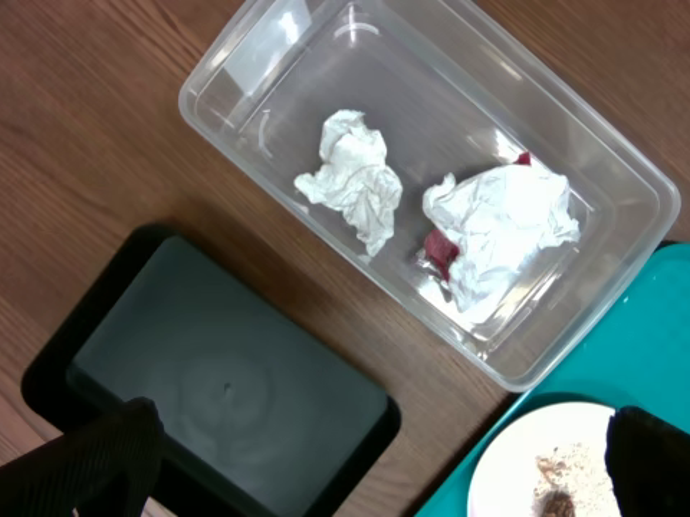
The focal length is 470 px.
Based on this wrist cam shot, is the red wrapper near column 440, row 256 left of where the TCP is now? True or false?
false
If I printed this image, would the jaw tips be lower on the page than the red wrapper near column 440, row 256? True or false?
true
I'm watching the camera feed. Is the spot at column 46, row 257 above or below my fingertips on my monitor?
above
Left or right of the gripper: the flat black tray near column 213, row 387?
left
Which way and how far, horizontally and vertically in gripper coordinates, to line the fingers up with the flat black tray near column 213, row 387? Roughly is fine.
0.15 m to the left, 0.21 m down
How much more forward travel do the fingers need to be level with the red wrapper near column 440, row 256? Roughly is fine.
0.27 m
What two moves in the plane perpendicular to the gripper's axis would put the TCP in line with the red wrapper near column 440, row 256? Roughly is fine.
0.04 m to the right, 0.09 m down
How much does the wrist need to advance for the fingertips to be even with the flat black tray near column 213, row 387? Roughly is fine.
0.25 m
